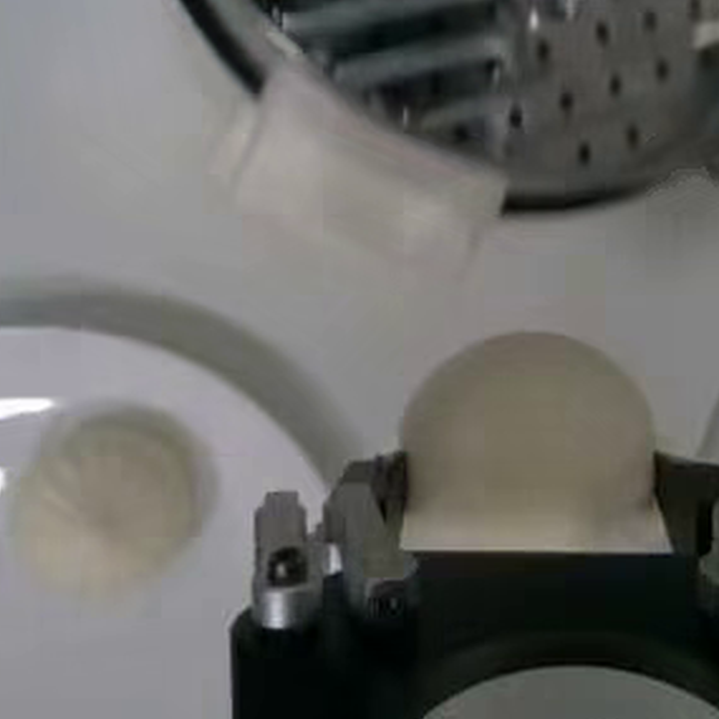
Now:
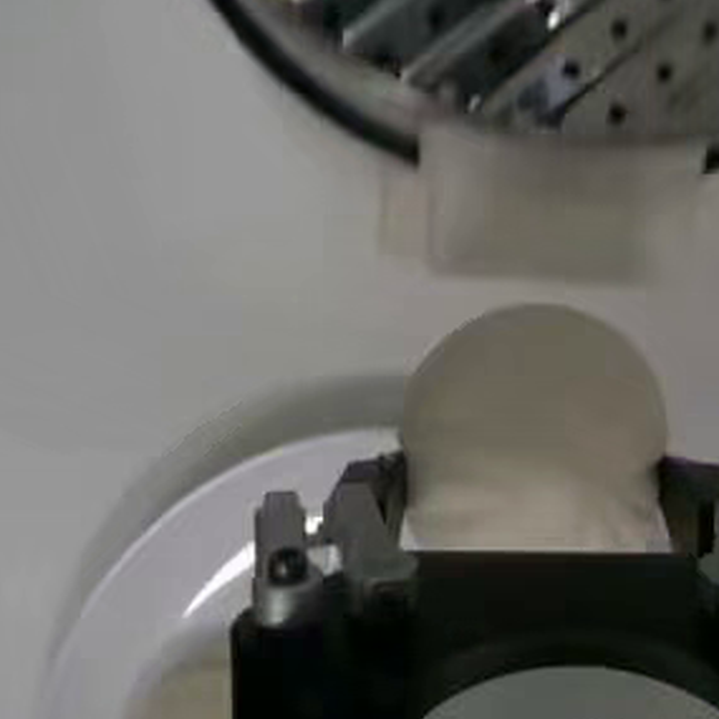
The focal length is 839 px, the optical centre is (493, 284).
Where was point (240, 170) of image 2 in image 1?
[116, 67]
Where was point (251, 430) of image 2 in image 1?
[23, 309]
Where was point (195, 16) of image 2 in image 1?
out of view
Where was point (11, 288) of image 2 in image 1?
out of view
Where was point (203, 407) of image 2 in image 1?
out of view
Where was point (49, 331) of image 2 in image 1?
out of view
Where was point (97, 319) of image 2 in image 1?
out of view
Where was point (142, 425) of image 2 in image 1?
out of view
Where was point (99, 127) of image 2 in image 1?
out of view
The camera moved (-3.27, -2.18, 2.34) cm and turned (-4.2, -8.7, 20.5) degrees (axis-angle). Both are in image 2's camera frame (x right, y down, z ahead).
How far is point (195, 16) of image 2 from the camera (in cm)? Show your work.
Match in image 1: out of view, so can't triangulate
Depth ≈ 43.5 cm
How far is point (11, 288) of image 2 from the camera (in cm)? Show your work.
Match in image 1: out of view, so can't triangulate
Depth ≈ 40.8 cm
